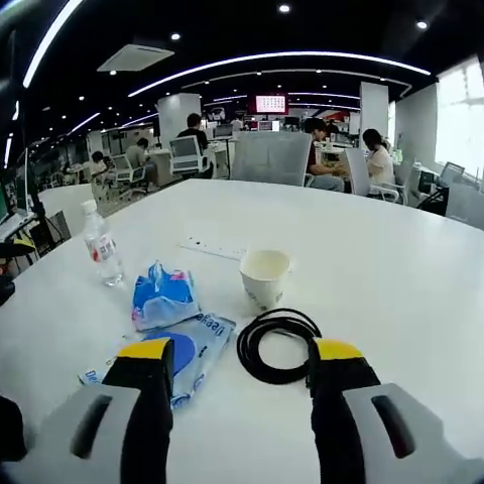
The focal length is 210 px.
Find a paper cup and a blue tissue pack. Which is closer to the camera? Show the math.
Paper cup: pixel (264, 269), depth ~ 31.2 cm
Blue tissue pack: pixel (156, 310), depth ~ 28.0 cm
Depths: 28.0 < 31.2
Answer: blue tissue pack
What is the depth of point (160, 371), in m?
0.08
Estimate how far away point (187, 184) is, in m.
1.10
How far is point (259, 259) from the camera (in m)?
0.32
